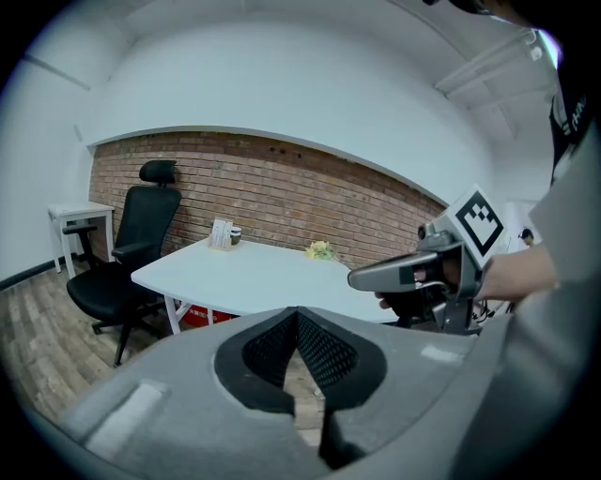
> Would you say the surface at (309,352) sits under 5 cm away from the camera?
no
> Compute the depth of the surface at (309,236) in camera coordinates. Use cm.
about 99.7 cm
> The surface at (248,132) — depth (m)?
about 0.746 m
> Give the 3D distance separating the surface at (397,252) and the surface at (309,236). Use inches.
about 32.3 in
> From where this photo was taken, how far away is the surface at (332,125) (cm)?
about 73.9 cm
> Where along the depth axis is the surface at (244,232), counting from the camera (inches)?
about 37.2 in
